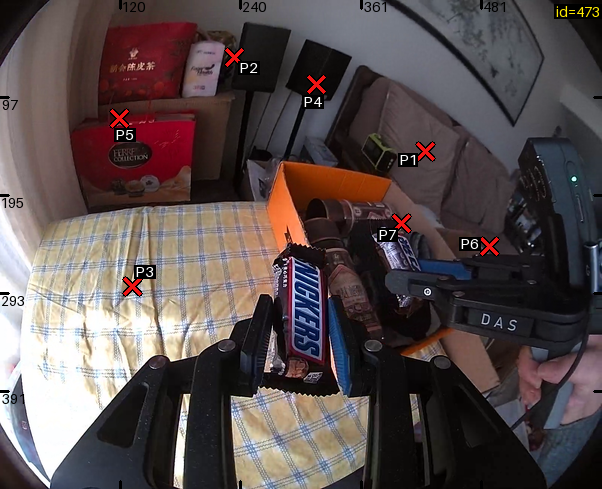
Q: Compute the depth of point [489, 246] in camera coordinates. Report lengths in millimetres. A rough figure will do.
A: 1173
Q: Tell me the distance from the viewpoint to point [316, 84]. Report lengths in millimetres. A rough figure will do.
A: 679
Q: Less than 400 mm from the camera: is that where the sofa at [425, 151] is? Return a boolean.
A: False
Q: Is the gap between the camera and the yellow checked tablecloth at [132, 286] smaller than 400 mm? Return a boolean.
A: True
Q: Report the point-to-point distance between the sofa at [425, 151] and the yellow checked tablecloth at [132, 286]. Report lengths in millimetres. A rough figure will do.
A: 1111
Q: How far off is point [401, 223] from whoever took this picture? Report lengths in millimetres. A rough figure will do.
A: 417
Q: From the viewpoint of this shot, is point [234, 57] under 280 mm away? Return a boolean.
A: False
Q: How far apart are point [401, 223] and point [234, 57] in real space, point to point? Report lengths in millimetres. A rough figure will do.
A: 695
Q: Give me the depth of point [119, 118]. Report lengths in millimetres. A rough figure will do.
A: 359
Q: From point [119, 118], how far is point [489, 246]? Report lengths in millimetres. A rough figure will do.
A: 1902
